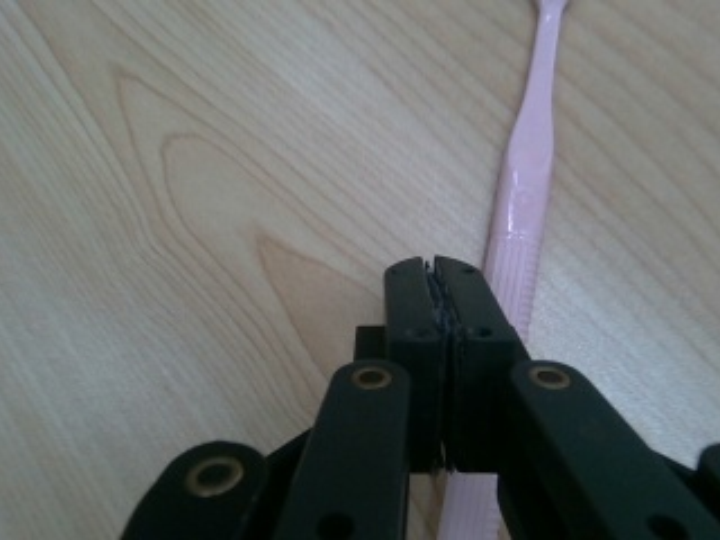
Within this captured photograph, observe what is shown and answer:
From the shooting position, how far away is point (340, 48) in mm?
145

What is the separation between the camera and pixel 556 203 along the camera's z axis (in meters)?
0.127

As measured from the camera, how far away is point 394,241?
129mm

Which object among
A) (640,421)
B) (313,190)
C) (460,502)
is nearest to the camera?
(460,502)

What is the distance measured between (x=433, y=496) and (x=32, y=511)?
0.328 feet

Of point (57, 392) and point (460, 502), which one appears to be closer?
point (460, 502)

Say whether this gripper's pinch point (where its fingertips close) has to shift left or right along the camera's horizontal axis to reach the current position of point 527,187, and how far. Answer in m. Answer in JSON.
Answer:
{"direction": "right", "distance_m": 0.030}

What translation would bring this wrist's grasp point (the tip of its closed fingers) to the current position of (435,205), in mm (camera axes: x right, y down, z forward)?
(5, -24, 19)

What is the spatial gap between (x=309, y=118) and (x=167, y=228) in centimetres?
5.0

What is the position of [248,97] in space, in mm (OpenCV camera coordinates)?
(-32, -50, 145)

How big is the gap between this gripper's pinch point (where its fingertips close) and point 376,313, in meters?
0.018

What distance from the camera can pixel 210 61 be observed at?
14.9cm

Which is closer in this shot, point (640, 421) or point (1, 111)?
point (640, 421)

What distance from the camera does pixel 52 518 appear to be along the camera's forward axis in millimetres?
123

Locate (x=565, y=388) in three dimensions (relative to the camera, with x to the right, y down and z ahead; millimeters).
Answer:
(29, 16, 67)

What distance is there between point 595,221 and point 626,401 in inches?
1.80

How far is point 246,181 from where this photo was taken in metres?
0.138

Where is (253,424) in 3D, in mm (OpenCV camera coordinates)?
(-26, 38, 122)

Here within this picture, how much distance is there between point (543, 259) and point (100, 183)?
4.92 inches

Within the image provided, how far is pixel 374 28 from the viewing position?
14.5cm

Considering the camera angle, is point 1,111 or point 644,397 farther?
point 1,111

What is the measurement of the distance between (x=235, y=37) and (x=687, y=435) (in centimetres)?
16.4

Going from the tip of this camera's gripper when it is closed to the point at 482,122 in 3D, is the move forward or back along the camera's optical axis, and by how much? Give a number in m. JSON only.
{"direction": "forward", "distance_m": 0.023}

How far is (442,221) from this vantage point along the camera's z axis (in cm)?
12.9

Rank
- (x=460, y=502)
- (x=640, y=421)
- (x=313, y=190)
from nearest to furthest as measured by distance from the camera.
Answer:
(x=460, y=502), (x=640, y=421), (x=313, y=190)

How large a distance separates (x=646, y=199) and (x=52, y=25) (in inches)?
7.29

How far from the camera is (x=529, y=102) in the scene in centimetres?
13.4
